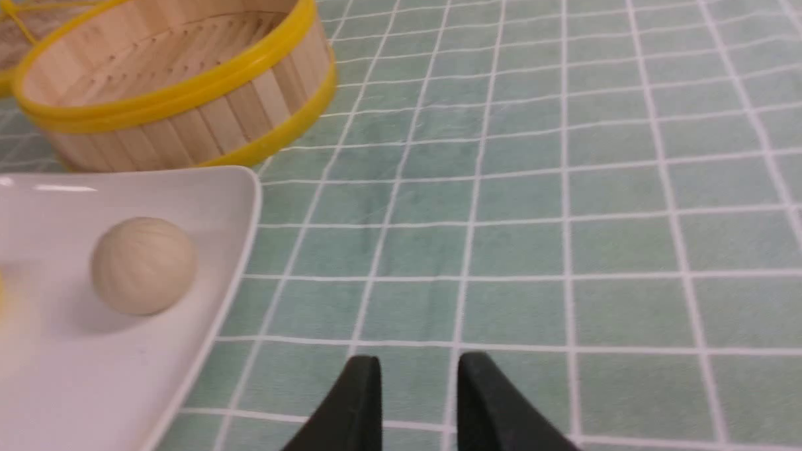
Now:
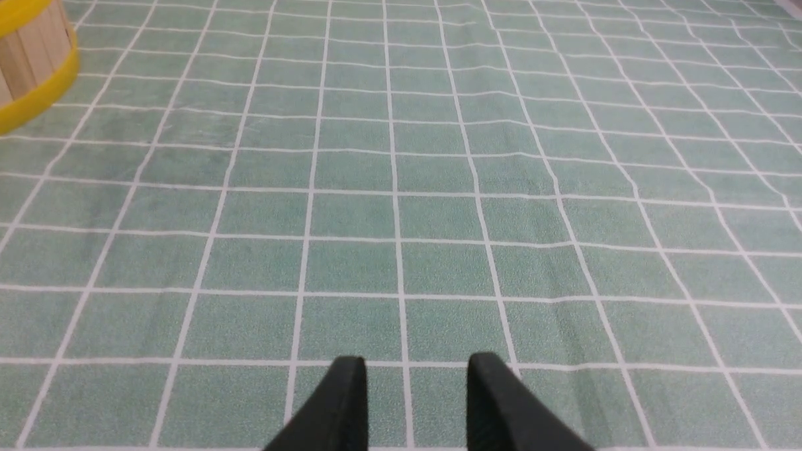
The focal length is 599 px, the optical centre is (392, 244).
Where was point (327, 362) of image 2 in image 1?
[609, 348]
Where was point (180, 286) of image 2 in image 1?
[450, 273]
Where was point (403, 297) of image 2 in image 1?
[688, 275]
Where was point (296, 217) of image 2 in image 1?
[552, 198]
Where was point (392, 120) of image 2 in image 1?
[647, 86]
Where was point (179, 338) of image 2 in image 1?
[456, 323]
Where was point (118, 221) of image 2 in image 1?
[387, 216]
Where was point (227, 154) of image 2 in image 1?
[475, 144]
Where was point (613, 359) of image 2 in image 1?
out of view
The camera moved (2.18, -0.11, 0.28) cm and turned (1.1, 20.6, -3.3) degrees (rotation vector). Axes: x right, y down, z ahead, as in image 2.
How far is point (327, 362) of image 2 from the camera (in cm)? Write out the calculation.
Match in image 1: (609, 348)
Lens distortion: small
With the camera's turn undone = (609, 348) rotated by (-1.1, -20.6, 3.3) degrees = (379, 359)
Parallax in x = 379 − 327 = 52 px
Pixels from centre = 379 − 392 = -13 px
Depth = (focal length × move right − pixels from centre × move ahead) ÷ parallax = (599 × 2.18 − (-13) × 0.28) ÷ 52 = (1305.82 − (-3.64)) ÷ 52 = 1309.46 ÷ 52 = 25.2 cm
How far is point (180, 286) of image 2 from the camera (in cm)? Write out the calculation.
Match in image 1: (450, 273)
Lens distortion: small
With the camera's turn undone = (450, 273) rotated by (-1.1, -20.6, 3.3) degrees = (229, 283)
Parallax in x = 229 − 180 = 49 px
Pixels from centre = 229 − 392 = -163 px
Depth = (focal length × move right − pixels from centre × move ahead) ÷ parallax = (599 × 2.18 − (-163) × 0.28) ÷ 49 = (1305.82 − (-45.64)) ÷ 49 = 1351.46 ÷ 49 = 27.6 cm
